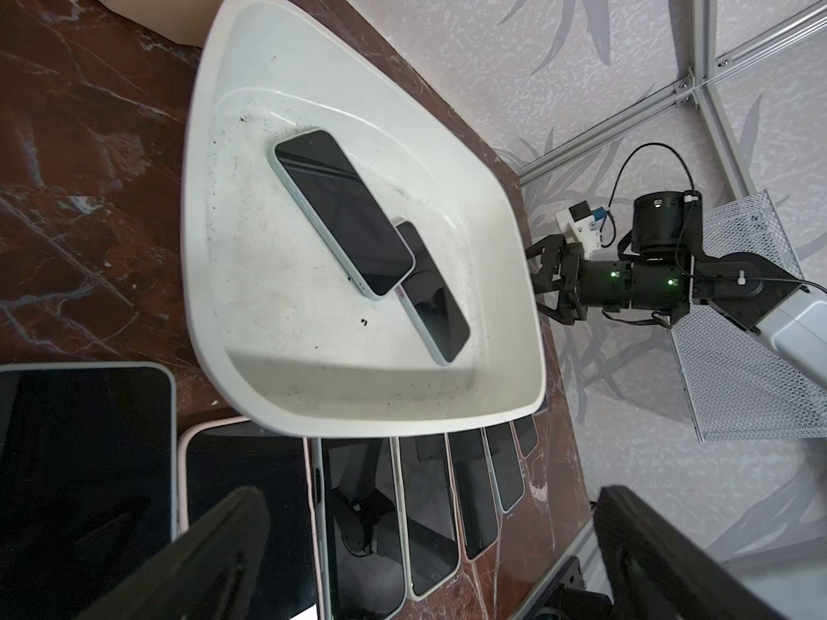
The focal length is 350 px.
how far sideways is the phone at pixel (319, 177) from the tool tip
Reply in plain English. Looks like 94 mm to the left.
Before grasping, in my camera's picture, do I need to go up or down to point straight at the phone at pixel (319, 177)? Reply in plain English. Up.
